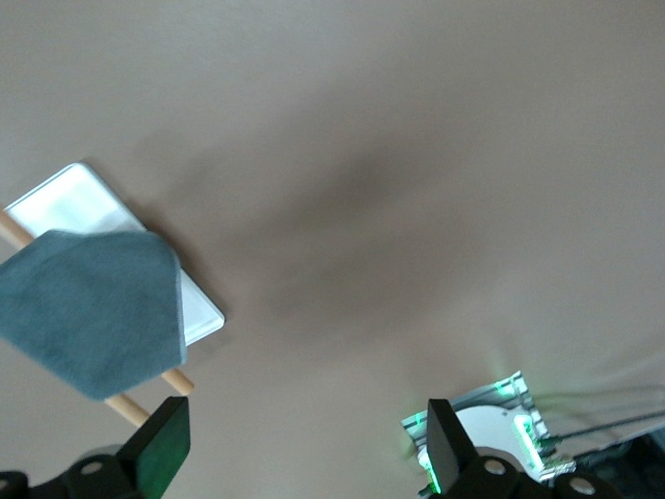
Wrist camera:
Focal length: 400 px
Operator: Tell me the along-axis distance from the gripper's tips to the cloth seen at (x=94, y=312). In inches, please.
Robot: about 7.6 in
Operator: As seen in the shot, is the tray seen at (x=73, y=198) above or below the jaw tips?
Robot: above
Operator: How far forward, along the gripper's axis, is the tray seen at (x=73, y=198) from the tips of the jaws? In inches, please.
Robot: about 10.3 in
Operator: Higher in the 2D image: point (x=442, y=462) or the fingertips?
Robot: the fingertips
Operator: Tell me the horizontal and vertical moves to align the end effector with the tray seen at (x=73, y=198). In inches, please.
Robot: left by 10.4 in; up by 3.9 in
